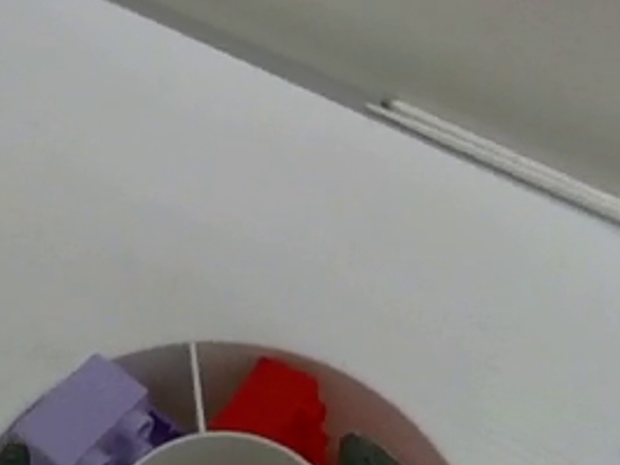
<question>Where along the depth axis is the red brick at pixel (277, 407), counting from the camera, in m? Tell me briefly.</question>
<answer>Looks like 0.262 m.</answer>
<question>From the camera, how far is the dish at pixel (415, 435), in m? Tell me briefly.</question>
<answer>About 0.264 m from the camera.</answer>
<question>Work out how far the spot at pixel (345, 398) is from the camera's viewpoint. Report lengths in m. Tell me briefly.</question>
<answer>It's about 0.273 m away.</answer>
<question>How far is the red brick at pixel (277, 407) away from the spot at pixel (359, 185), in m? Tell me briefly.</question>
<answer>roughly 0.201 m</answer>
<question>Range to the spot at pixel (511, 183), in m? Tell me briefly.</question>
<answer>Roughly 0.462 m.</answer>
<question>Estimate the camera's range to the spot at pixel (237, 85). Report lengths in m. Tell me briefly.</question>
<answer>That's 0.481 m.</answer>
